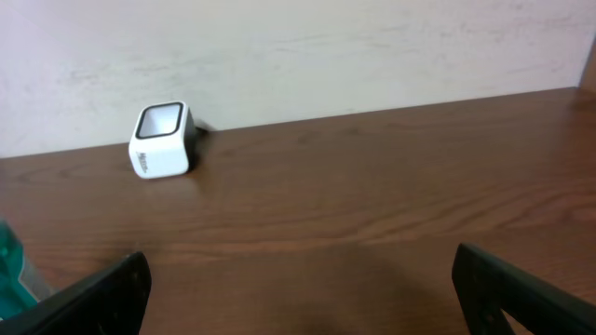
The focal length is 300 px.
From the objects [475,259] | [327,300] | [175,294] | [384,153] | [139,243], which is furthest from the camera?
[384,153]

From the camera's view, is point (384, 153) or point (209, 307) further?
point (384, 153)

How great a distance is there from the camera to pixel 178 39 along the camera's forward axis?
530mm

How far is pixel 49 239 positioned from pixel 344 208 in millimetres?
387

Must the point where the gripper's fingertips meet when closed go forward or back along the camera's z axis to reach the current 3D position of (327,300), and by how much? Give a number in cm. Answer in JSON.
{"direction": "forward", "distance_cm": 17.5}

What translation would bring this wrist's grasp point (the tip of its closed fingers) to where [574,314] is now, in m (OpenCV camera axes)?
(0.051, -0.008, -0.041)

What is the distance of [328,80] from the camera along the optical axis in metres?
0.576

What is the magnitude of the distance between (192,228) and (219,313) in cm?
13.3

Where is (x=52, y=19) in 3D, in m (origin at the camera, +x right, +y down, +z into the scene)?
(-0.412, -0.250, 0.509)

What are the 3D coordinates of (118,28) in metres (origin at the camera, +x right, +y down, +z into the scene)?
(-0.306, -0.239, 0.518)

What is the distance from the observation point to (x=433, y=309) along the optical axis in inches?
9.82

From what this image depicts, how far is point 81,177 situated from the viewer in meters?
0.533

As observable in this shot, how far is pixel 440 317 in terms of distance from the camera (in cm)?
24.3

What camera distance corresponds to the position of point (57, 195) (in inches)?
19.29

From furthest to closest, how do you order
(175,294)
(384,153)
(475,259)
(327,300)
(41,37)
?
(41,37) > (384,153) > (175,294) > (327,300) > (475,259)

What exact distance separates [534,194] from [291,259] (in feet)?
0.955

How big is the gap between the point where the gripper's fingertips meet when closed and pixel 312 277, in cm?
21.1

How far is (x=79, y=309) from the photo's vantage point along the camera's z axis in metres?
0.068

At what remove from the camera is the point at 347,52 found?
549 millimetres

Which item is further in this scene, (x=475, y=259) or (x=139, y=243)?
(x=139, y=243)

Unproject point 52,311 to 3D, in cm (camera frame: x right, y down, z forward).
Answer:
(-5.0, 3.0, 6.2)

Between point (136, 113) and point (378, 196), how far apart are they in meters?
0.495

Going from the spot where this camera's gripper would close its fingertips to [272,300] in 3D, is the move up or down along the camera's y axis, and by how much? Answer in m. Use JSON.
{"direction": "down", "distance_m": 0.088}

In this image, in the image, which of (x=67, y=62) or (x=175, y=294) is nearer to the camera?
(x=175, y=294)

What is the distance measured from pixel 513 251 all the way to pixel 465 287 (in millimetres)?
258

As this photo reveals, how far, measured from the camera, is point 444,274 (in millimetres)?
276

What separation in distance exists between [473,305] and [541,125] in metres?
0.540
